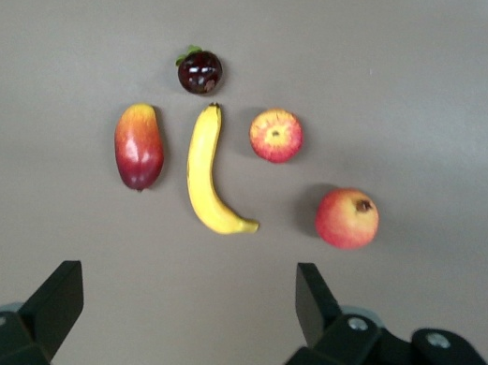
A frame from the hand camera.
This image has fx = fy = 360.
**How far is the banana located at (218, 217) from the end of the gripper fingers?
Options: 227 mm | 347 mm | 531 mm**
347 mm

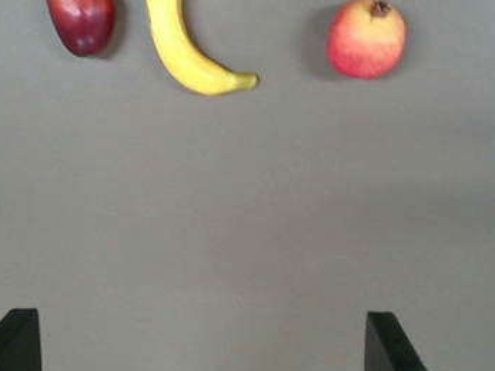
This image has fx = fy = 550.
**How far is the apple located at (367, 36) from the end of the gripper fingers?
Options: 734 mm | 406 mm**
406 mm

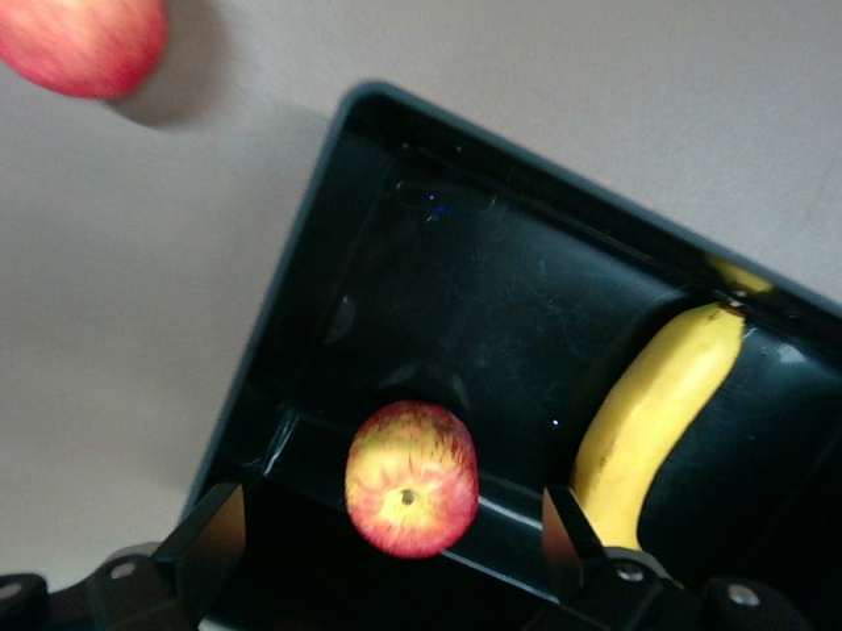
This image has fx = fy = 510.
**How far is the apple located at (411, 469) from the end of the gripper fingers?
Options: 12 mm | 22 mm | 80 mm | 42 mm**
80 mm

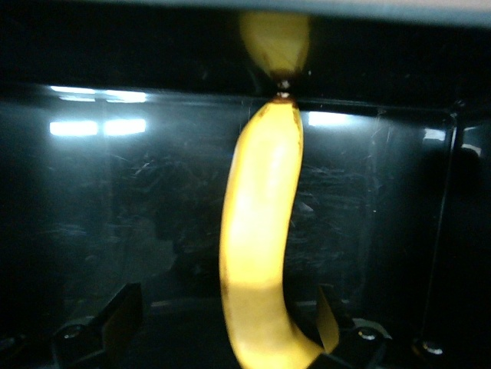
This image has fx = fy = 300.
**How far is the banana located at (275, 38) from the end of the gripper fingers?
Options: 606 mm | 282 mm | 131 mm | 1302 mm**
131 mm

